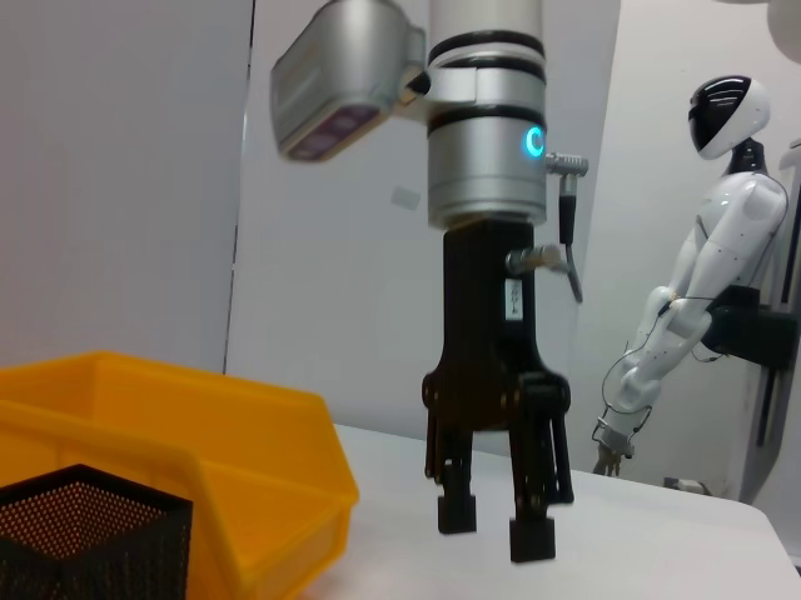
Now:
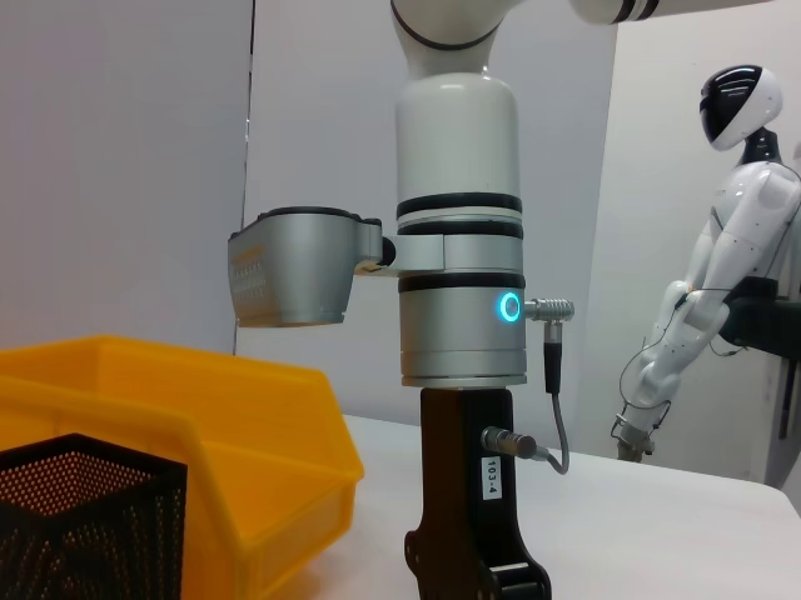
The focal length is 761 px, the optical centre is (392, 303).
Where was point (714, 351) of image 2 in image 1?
[695, 357]
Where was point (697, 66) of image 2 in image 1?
[686, 73]
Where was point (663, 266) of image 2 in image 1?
[648, 271]
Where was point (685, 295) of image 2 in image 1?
[668, 303]
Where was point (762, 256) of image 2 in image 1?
[746, 266]
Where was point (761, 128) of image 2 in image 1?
[748, 138]
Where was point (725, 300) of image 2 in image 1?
[708, 309]
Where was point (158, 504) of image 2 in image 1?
[164, 541]
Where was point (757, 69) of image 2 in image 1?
[746, 80]
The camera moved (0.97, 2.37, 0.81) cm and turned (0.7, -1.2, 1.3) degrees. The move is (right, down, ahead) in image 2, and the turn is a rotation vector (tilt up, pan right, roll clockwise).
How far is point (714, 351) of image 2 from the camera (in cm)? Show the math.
Same point in image 1: (695, 357)
Lens distortion: small
Corrected for the turn = (695, 357) rotated by (-0.7, 1.2, -1.3) degrees = (715, 360)
Disparity in y = 360 - 351 = 9 px, too small to triangulate
Depth by eye ≈ 244.1 cm
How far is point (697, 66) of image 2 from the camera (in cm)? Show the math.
Same point in image 1: (686, 73)
Lens distortion: small
Corrected for the turn = (686, 73) rotated by (-0.7, 1.2, -1.3) degrees = (698, 74)
Disparity in y = 74 - 66 = 8 px, too small to triangulate
Depth by eye ≈ 247.5 cm
